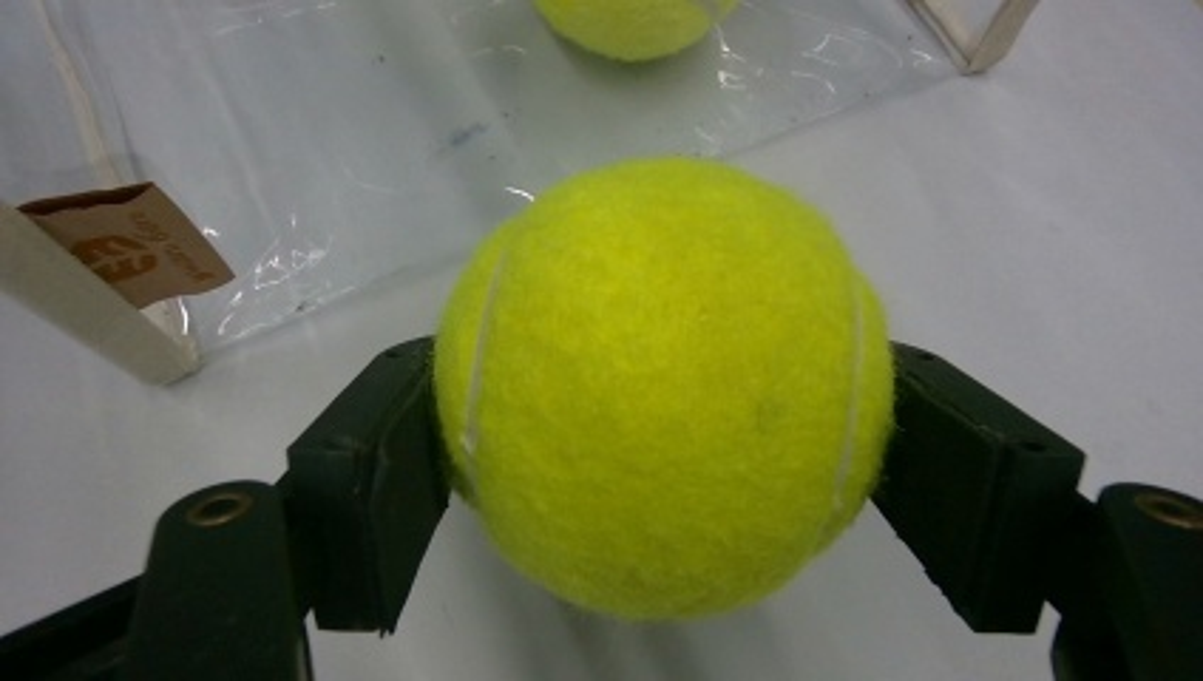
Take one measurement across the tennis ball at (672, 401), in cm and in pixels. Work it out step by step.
Actual size ≈ 5.5 cm
Endpoints: (539, 200), (790, 578)
Size in pixels = sqrt((790 - 539)^2 + (578 - 200)^2) = 454 px
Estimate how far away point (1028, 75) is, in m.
0.194
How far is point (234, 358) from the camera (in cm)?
14.4
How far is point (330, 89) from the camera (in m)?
0.174
